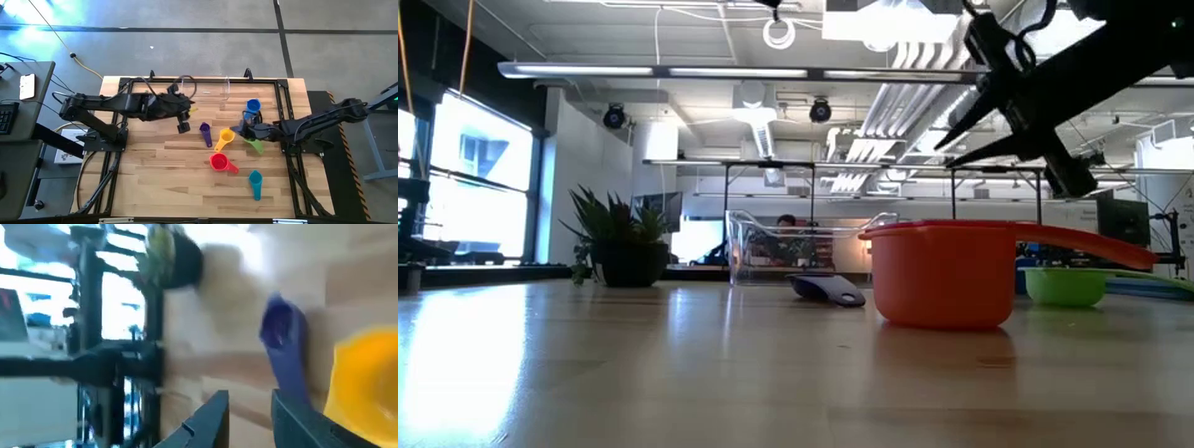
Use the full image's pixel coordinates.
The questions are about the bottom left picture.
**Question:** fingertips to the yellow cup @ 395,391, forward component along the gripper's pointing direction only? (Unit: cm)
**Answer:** ~7.5 cm

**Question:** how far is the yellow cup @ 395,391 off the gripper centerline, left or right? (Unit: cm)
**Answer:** 10.8 cm right

